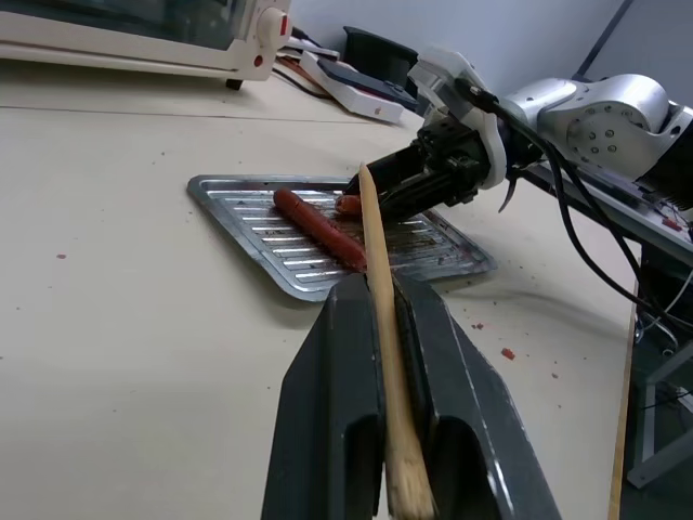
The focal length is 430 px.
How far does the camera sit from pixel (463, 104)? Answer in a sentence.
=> It's 316 millimeters away.
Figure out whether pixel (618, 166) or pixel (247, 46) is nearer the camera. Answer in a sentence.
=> I'd say pixel (618, 166).
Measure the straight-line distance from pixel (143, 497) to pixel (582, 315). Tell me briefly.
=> approx 346 millimeters
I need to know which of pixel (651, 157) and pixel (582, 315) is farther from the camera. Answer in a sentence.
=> The farther one is pixel (582, 315).
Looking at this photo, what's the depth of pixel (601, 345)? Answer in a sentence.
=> Its depth is about 326 millimeters.
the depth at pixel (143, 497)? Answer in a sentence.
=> The camera is 127 millimeters from pixel (143, 497).
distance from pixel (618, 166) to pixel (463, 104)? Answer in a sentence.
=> They're about 128 millimeters apart.
